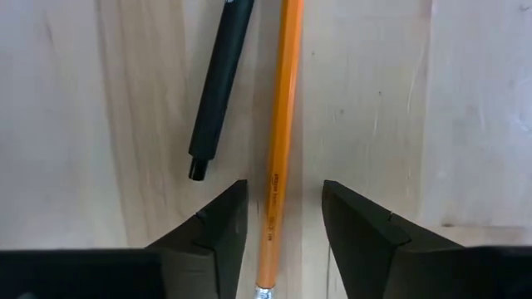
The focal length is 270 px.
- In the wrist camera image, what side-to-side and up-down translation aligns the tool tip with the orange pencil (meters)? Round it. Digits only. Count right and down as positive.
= (0.00, -0.05)
